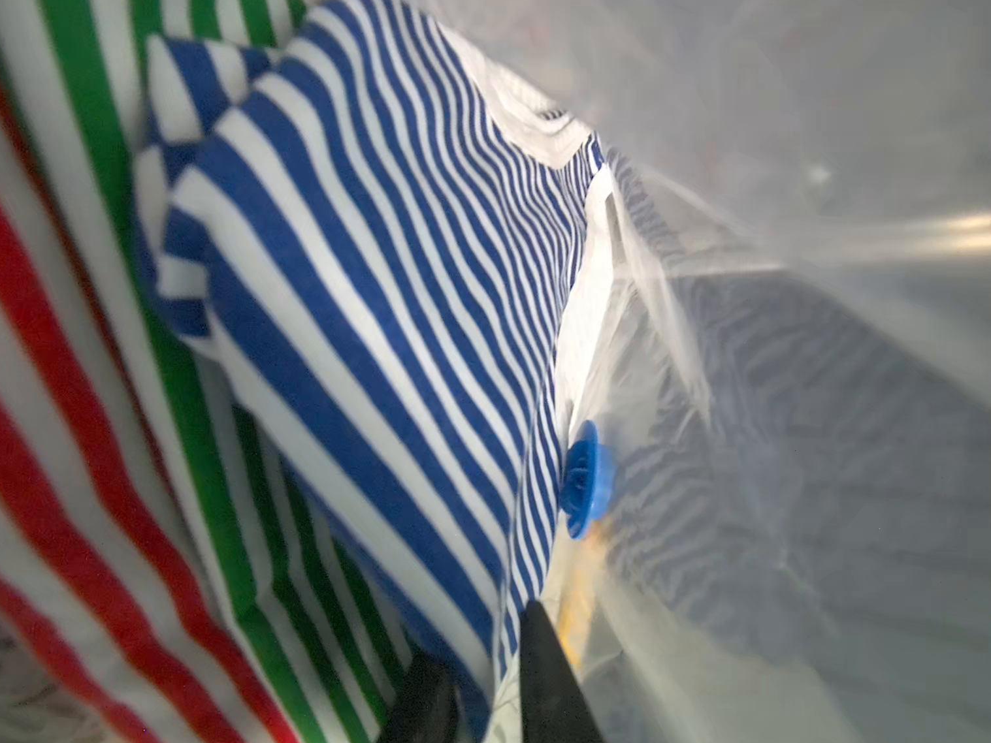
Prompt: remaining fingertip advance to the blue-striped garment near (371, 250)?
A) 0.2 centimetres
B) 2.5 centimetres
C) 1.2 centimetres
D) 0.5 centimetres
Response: B

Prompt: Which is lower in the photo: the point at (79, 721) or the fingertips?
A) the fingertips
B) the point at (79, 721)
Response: B

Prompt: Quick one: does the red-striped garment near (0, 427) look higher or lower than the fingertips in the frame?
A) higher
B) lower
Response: A

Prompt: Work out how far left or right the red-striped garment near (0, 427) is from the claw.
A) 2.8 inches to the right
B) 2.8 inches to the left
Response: B

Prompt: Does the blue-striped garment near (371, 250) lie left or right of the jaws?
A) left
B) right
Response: A

